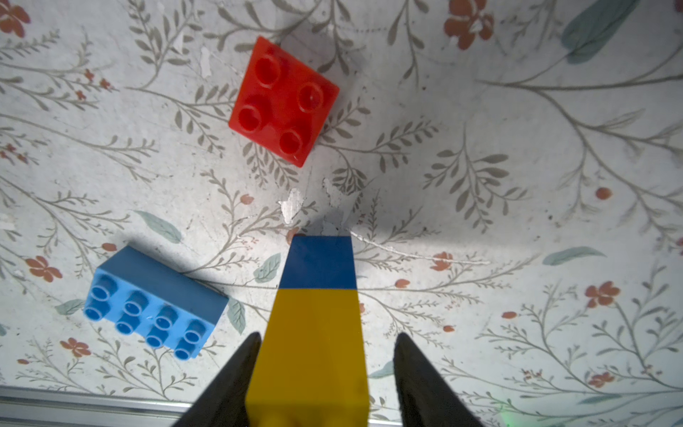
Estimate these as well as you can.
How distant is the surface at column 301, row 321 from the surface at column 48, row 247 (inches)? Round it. 6 in
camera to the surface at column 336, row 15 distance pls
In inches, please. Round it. 4 in
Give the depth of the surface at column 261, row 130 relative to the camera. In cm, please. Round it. 9 cm
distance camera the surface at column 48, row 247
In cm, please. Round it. 14 cm
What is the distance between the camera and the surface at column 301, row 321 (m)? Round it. 0.08 m
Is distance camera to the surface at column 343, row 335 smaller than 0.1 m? yes
